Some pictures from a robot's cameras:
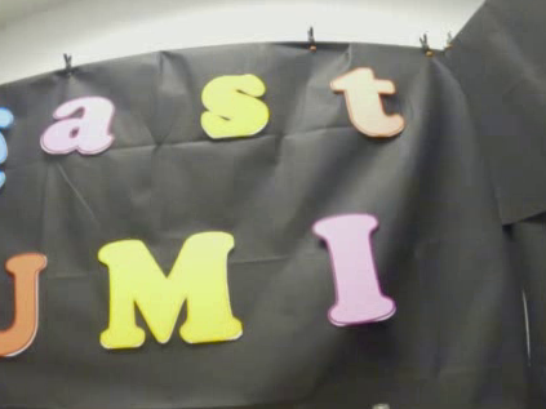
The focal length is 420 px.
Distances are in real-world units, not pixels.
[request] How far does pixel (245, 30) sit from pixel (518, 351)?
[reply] 1.474 m
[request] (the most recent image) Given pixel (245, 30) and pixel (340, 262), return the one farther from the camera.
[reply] Pixel (245, 30)
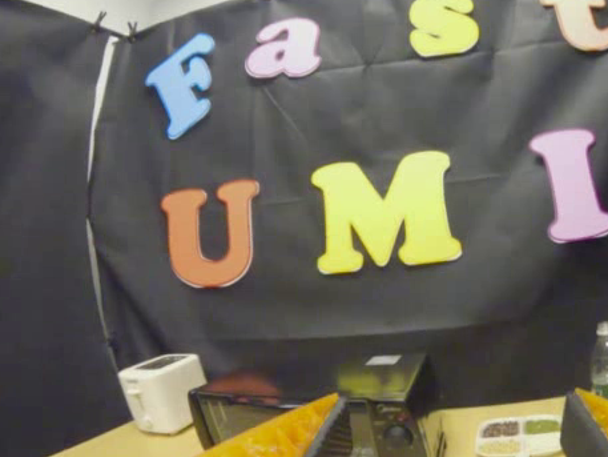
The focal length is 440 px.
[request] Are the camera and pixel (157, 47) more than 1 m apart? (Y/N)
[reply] Y
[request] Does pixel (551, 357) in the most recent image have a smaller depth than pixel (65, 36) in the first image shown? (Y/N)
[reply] Y
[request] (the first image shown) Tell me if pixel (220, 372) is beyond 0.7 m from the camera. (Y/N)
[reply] Y
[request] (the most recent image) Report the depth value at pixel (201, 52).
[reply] 1.240 m
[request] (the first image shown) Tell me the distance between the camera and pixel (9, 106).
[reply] 1.143 m
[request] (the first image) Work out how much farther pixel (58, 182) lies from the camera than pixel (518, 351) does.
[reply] 0.191 m
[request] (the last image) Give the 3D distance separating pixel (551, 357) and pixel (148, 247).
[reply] 1.145 m
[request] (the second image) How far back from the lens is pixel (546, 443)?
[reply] 0.520 m
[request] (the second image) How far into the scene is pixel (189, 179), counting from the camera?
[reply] 1.210 m
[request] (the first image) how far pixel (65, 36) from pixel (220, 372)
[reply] 1.627 m
